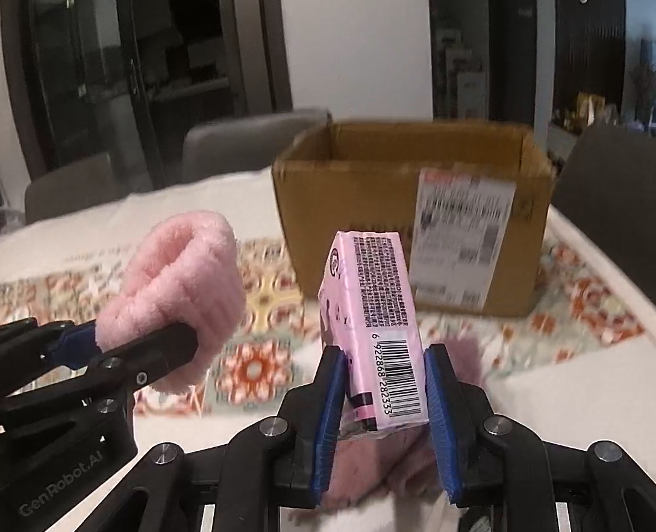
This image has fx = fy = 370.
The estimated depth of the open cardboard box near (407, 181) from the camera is 0.27 meters.
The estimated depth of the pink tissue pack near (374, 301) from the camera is 0.12 meters.
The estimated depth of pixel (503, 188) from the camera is 0.25 meters.
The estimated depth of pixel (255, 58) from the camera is 1.42 meters.
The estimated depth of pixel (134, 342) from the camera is 0.12 meters.
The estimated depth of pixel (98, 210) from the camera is 0.76 meters.
